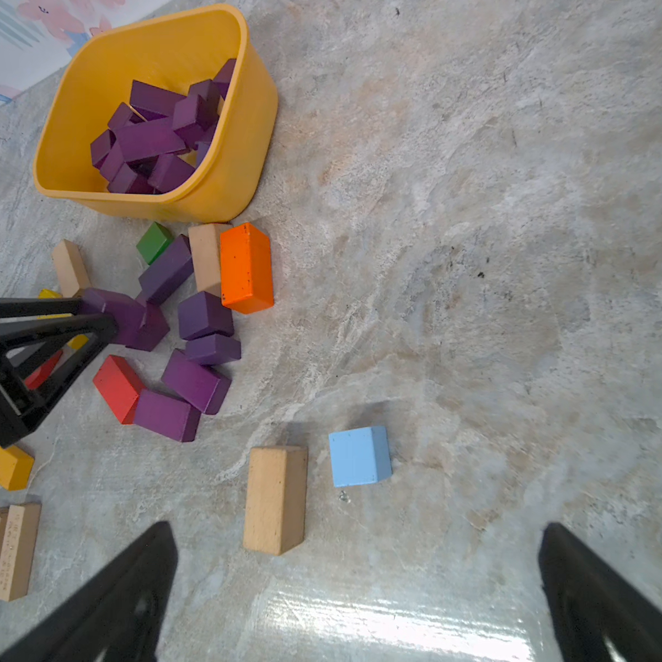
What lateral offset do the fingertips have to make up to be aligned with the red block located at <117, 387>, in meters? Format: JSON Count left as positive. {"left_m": 0.241}
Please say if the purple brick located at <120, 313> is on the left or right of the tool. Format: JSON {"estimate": "left"}
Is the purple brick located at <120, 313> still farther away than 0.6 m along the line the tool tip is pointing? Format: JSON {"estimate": false}
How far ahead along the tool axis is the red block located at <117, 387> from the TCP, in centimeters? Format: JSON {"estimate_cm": 23.4}
